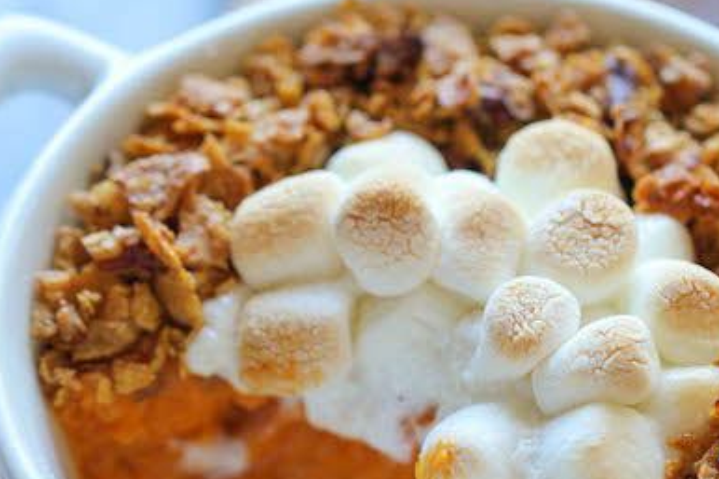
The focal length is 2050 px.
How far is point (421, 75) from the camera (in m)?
0.276
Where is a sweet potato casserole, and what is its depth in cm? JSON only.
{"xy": [477, 330], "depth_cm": 25.3}
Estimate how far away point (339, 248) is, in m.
0.256
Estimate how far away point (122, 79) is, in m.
0.271
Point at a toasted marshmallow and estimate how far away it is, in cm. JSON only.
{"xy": [475, 233], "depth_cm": 25.3}
